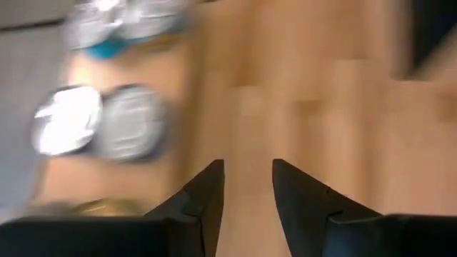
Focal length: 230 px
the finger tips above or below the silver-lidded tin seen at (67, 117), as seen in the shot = Below
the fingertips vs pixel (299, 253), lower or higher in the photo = Higher
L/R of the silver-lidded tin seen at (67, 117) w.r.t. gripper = Left
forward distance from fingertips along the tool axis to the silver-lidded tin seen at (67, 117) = 15.8 cm
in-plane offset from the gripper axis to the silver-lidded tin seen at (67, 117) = Left 19.9 cm, then down 2.1 cm
